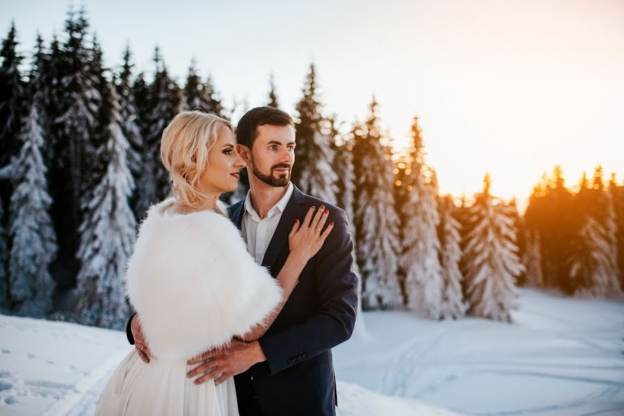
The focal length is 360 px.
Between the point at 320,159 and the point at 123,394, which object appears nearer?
the point at 123,394

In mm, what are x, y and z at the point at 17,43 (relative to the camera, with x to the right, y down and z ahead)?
(-20164, -11281, 24703)

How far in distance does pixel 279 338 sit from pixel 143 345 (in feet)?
3.57

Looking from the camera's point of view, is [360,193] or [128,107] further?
[360,193]

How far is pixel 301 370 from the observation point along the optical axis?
9.41ft

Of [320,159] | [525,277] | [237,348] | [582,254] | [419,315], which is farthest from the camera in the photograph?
[525,277]

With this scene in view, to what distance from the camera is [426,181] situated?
30016mm

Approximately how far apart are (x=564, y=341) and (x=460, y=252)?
9231mm

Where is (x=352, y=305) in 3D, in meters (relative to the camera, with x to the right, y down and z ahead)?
(0.31, 0.75, 2.77)

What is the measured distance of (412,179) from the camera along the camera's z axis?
30125 millimetres

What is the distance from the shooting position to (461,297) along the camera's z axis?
30.5 meters

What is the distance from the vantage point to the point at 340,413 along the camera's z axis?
25.3ft

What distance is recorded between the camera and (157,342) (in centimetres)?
248

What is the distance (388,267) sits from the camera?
3003cm

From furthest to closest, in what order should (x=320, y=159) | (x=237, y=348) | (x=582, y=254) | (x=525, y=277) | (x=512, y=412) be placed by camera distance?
(x=525, y=277) > (x=582, y=254) > (x=320, y=159) > (x=512, y=412) > (x=237, y=348)

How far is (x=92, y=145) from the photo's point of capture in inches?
992

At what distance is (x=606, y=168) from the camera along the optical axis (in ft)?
131

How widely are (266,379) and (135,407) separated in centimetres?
92

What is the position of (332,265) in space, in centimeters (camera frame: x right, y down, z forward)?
(16, 46, 288)

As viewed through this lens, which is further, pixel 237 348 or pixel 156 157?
pixel 156 157

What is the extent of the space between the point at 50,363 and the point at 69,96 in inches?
892

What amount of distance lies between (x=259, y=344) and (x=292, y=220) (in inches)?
41.6

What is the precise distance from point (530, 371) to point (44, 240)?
30872 mm
